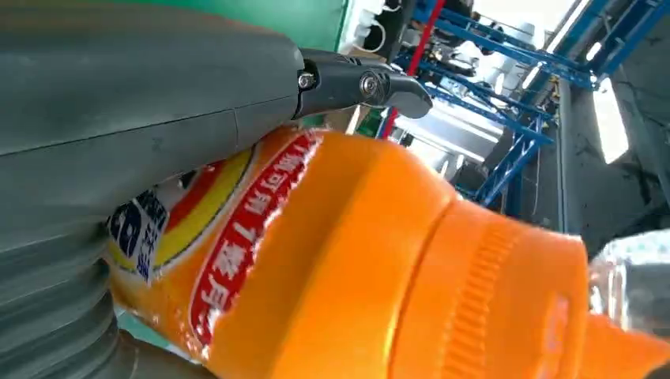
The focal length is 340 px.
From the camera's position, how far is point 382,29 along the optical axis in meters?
0.913
